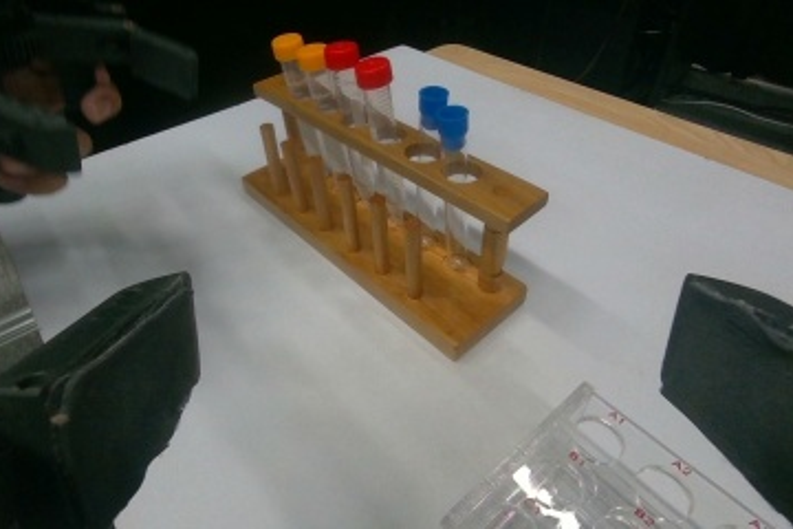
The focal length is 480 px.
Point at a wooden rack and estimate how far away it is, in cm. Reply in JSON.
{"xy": [454, 303], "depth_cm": 29.1}
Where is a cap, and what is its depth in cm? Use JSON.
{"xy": [373, 69], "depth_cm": 26.3}
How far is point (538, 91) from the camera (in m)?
0.567
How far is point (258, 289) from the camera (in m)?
0.327
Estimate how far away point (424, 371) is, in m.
0.274
